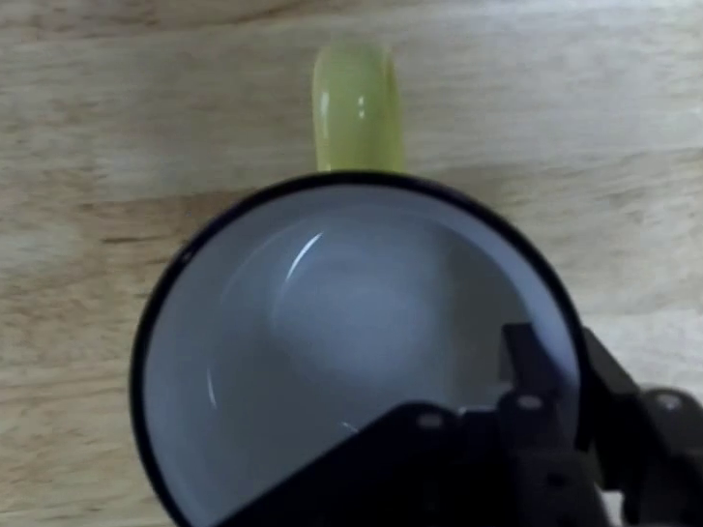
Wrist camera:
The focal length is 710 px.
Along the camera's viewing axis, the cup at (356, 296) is 20 centimetres out.
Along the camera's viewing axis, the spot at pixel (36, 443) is 25 centimetres out.
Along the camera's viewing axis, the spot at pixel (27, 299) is 24 centimetres out.
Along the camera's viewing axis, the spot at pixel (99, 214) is 24 centimetres out.
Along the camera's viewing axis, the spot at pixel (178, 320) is 15 centimetres out.
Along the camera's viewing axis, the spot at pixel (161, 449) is 15 centimetres out.
